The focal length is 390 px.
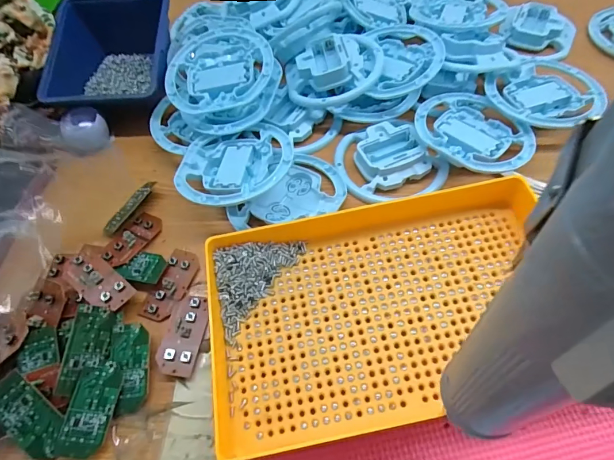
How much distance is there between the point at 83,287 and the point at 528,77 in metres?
0.456

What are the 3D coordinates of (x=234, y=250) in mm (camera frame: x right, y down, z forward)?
(-54, 15, 292)

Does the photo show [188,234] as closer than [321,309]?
No

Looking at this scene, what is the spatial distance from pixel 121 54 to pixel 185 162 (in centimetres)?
22.7

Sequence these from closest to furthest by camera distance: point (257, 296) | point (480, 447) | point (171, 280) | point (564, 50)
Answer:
point (480, 447)
point (257, 296)
point (171, 280)
point (564, 50)

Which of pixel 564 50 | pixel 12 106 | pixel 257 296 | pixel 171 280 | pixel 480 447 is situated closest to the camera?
pixel 480 447

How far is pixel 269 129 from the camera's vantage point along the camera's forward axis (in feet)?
1.184

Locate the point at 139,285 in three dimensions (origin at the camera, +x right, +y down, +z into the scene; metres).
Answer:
(-0.135, 0.045, 0.314)

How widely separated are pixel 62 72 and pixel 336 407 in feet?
1.416

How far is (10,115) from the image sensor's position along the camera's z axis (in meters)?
0.390

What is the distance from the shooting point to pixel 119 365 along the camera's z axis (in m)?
0.277

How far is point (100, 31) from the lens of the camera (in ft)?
1.487

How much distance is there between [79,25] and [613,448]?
0.604 m

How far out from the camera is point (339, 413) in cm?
24.2

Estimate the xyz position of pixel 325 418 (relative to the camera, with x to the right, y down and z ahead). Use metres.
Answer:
(0.011, 0.117, 0.241)

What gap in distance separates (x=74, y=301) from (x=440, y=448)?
0.278 meters

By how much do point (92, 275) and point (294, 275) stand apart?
0.158m

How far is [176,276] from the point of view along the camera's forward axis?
31.7cm

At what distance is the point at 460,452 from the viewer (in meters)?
0.235

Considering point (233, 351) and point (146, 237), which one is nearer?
point (233, 351)

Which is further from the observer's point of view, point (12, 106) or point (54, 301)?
point (12, 106)

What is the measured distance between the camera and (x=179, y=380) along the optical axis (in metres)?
0.276

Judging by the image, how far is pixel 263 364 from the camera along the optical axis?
26.2 cm
